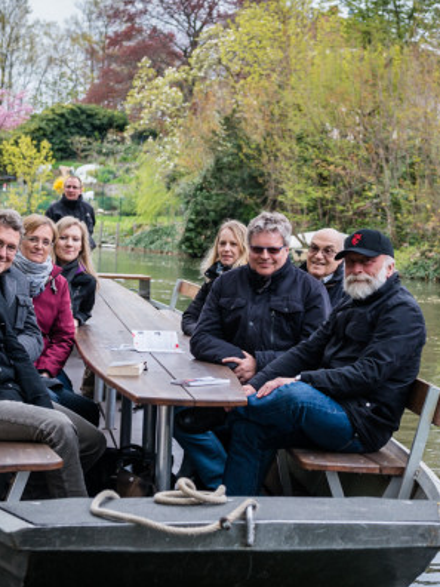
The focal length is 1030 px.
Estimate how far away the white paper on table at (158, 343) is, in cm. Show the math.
Opposite edges: (132, 341), (178, 341)
True span ≈ 28.1 cm
Apparent span = 178 − 132 = 46 px
Distance from the camera = focal length × true span / apparent span = 1030 × 28.1 / 46 = 629.2 cm
